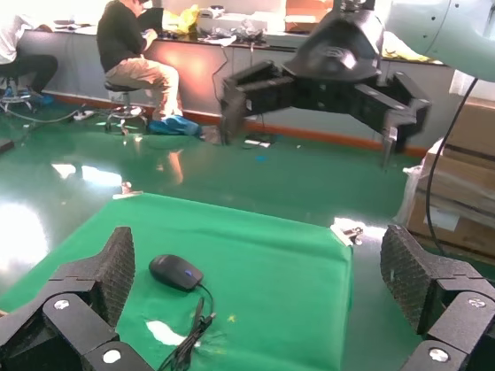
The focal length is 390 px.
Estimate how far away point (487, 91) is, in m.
1.752
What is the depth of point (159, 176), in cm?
274.5
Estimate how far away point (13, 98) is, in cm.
384.5
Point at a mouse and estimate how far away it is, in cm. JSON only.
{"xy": [172, 270], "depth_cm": 70.0}
